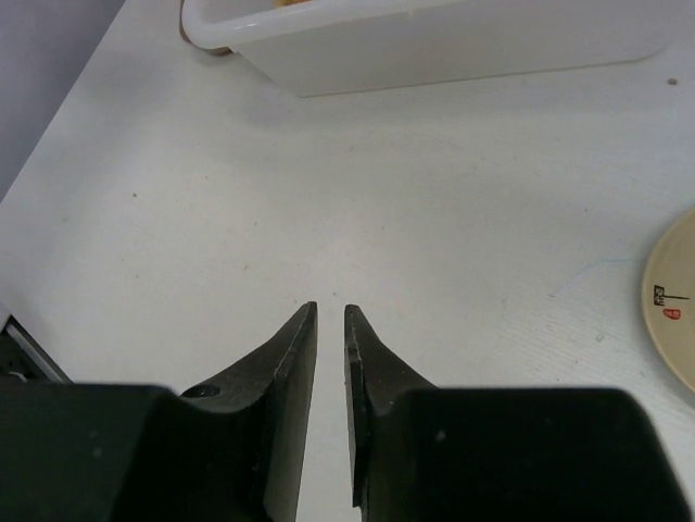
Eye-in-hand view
Estimate the distance between the camera and the cream plate at [678, 311]. (Unit: cm)
Roughly 26.3 cm.
What's the camera depth reading for the surface at [382, 195]? (Unit: cm)
Roughly 37.4 cm.
Determine the distance from the surface at [450, 41] to the cream plate at [678, 311]. (Unit: cm)
Roughly 24.0 cm.
Does the surface at [380, 115] appear closer to the camera than the surface at [389, 318] in this picture?
Nope.
